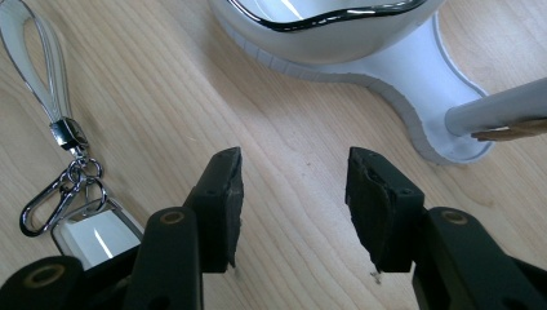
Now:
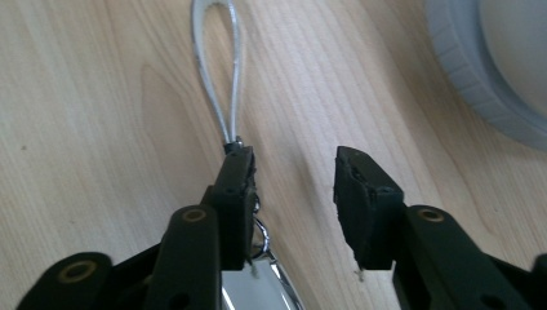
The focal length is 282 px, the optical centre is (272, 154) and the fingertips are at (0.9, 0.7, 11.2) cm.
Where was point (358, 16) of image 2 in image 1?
[154, 7]
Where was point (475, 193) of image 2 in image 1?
[275, 123]
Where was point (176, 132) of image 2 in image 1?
[17, 127]
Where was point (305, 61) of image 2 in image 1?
[118, 50]
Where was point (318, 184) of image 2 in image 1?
[149, 144]
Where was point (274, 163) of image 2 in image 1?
[109, 134]
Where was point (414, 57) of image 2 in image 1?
[206, 31]
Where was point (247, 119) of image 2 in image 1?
[78, 104]
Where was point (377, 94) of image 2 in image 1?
[182, 65]
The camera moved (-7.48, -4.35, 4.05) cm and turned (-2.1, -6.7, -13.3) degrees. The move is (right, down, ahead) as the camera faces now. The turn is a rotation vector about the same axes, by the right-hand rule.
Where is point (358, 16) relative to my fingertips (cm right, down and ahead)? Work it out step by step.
Match in image 1: (154, 7)
Lens distortion: small
With the camera's turn undone = (154, 7) rotated by (2.1, 6.7, 13.3) degrees = (226, -20)
Parallax in x = 226 − 358 = -132 px
Pixels from centre = 226 − 272 = -46 px
Depth = (focal length × move right − pixels from centre × move ahead) / parallax = (282 × (-7.48) − (-46) × 4.05) / (-132) = (-2109.36 − (-186.3)) / (-132) = -1923.06 / (-132) = 14.6 cm
Right of the camera = (x − centre x) × depth / focal length = (358 − 272) × 14.6 / 282 = 4.5 cm
Down from the camera = (y − centre y) × depth / focal length = (16 − 154) × 14.6 / 282 = -7.1 cm
From the fingertips = (right, down, depth) − fingertips = (4.5, -7.1, 14.6) − (0.9, 0.7, 11.2) = (3.6, -7.8, 3.4) cm
Would closing now pinch that exact spot? no
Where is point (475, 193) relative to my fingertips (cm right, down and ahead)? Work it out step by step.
Match in image 1: (275, 123)
Lens distortion: small
With the camera's turn undone = (275, 123) rotated by (2.1, 6.7, 13.3) degrees = (316, 118)
Parallax in x = 316 − 475 = -159 px
Pixels from centre = 316 − 272 = 44 px
Depth = (focal length × move right − pixels from centre × move ahead) / parallax = (282 × (-7.48) − 44 × 4.05) / (-159) = (-2109.36 − 178.2) / (-159) = -2287.56 / (-159) = 14.4 cm
Right of the camera = (x − centre x) × depth / focal length = (475 − 272) × 14.4 / 282 = 10.4 cm
Down from the camera = (y − centre y) × depth / focal length = (193 − 154) × 14.4 / 282 = 2.0 cm
From the fingertips = (right, down, depth) − fingertips = (10.4, 2.0, 14.4) − (0.9, 0.7, 11.2) = (9.5, 1.3, 3.2) cm
Would closing now pinch that exact spot? no
